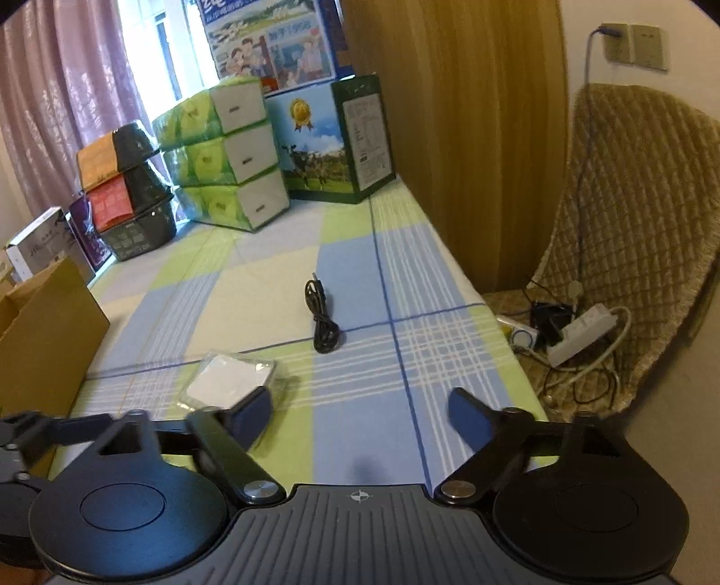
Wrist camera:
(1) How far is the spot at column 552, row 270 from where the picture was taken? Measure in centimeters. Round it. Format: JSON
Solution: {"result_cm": 73}
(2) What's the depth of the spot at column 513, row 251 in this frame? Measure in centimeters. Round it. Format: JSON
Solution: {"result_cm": 83}
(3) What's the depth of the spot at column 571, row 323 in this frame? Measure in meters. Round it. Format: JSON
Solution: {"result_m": 0.57}
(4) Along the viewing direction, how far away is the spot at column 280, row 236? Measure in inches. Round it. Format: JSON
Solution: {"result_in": 19}
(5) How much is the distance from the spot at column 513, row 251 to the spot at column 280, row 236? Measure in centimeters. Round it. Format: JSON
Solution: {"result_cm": 64}
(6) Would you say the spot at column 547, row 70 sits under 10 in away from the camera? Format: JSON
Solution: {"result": false}
